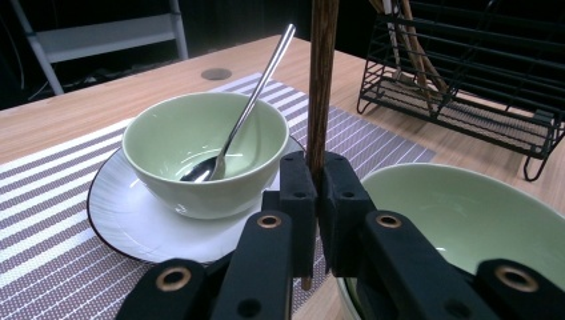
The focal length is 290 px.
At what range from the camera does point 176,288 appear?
55 millimetres

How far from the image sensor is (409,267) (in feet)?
0.186

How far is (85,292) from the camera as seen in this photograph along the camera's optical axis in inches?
7.32

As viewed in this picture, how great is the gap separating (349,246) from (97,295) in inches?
7.40

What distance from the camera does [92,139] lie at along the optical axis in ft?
1.036

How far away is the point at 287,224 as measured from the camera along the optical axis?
0.071m

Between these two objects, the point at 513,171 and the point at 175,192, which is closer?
the point at 175,192

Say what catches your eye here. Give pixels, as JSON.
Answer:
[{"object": "shiny metal spoon", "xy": [247, 106]}, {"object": "pale green ceramic bowl", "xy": [200, 154]}, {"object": "slim brown wooden chopstick", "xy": [321, 80]}]

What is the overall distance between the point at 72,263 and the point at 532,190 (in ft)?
1.497

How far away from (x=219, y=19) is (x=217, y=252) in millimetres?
2169

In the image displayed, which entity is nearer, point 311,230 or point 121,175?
point 311,230

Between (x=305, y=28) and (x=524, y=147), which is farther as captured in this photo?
(x=305, y=28)

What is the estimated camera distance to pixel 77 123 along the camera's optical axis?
332 millimetres

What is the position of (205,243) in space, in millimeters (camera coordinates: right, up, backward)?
(-66, -71, -246)

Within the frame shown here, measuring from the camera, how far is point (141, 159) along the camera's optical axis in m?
0.260

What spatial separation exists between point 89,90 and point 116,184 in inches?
9.04

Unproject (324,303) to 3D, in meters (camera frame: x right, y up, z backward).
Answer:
(0.032, -0.110, -0.221)

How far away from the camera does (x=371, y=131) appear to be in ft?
1.349
